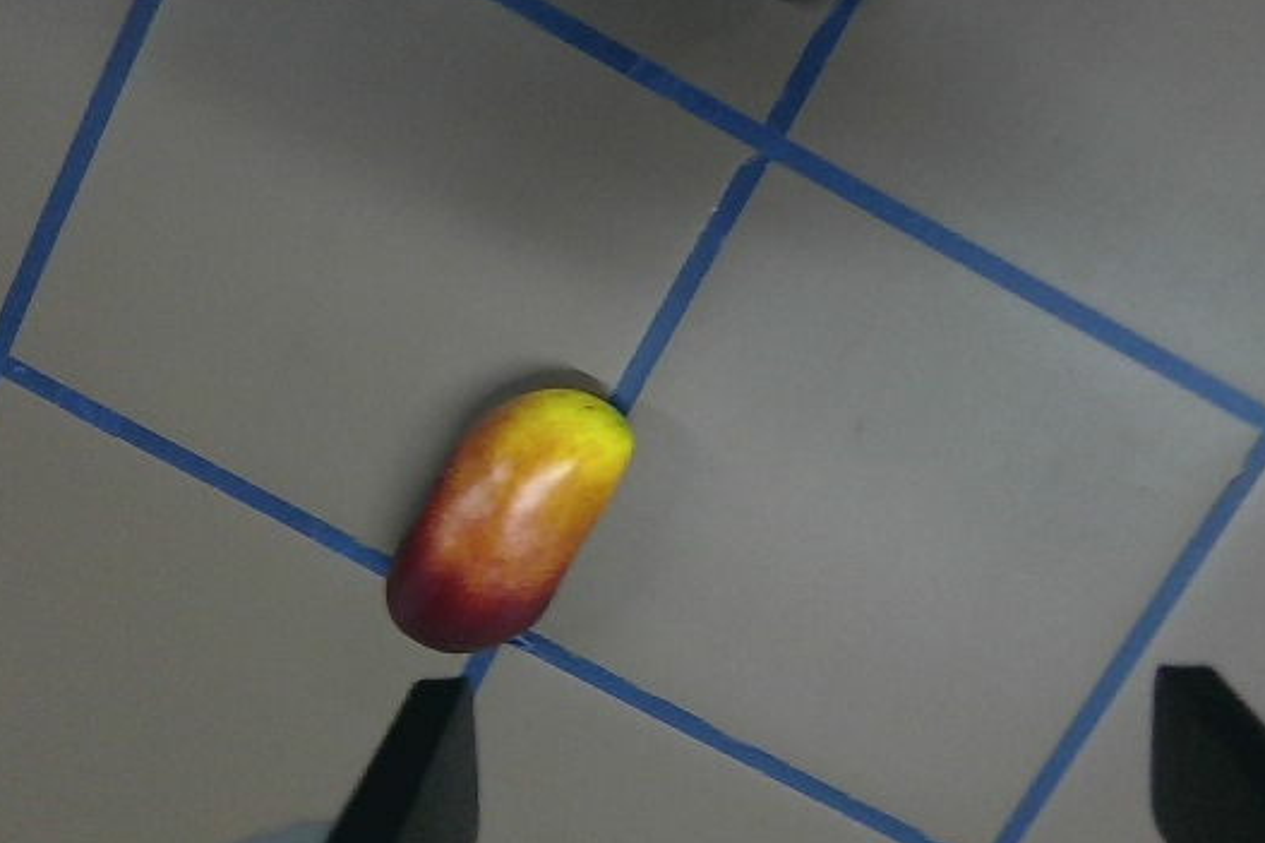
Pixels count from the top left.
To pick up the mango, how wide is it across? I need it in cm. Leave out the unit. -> 5.8
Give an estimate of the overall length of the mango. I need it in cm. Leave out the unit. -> 11.3
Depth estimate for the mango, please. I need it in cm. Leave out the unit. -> 41.1
